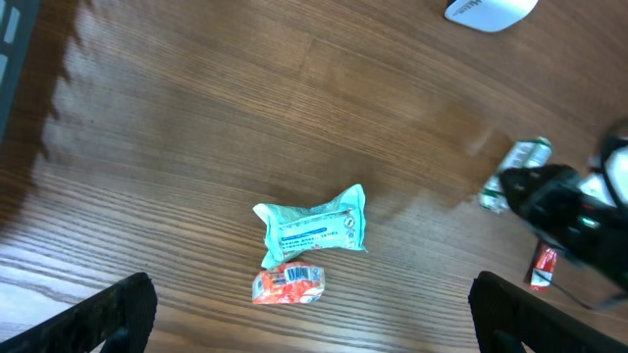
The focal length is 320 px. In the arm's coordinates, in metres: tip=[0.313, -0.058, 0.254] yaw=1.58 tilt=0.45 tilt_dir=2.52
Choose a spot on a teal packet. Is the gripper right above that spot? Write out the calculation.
Teal packet: pixel (326, 226)
Where the gripper would land: (248, 184)
Error right in the picture ~ 0.078 m
Error up in the picture ~ -0.041 m
Picture right, in the arm's axes = (cos(yaw), sin(yaw)) = (cos(1.58), sin(1.58)) = (-0.009, 1.000)
Picture up, in the arm's axes = (-sin(yaw), cos(yaw)) = (-1.000, -0.009)
Move = error right * picture right + error up * picture up = 0.078 * (-0.009, 1.000) + (-0.041) * (-1.000, -0.009) = (0.040, 0.078) m
New position = tip + move = (0.313, -0.058) + (0.040, 0.078) = (0.353, 0.020) m
Length of the move = sqrt(0.040**2 + 0.078**2) = 0.088 m
Lined up (within 0.02 m)? 0.088 >= 0.02, so no
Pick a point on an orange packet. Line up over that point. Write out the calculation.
Orange packet: pixel (290, 283)
Where the gripper would land: (248, 184)
Error right in the picture ~ 0.039 m
Error up in the picture ~ -0.099 m
Picture right, in the arm's axes = (cos(yaw), sin(yaw)) = (cos(1.58), sin(1.58)) = (-0.009, 1.000)
Picture up, in the arm's axes = (-sin(yaw), cos(yaw)) = (-1.000, -0.009)
Move = error right * picture right + error up * picture up = 0.039 * (-0.009, 1.000) + (-0.099) * (-1.000, -0.009) = (0.099, 0.040) m
New position = tip + move = (0.313, -0.058) + (0.099, 0.040) = (0.412, -0.018) m
Length of the move = sqrt(0.099**2 + 0.040**2) = 0.107 m
Lined up to begin with (within 0.02 m)? 0.107 >= 0.02, so no
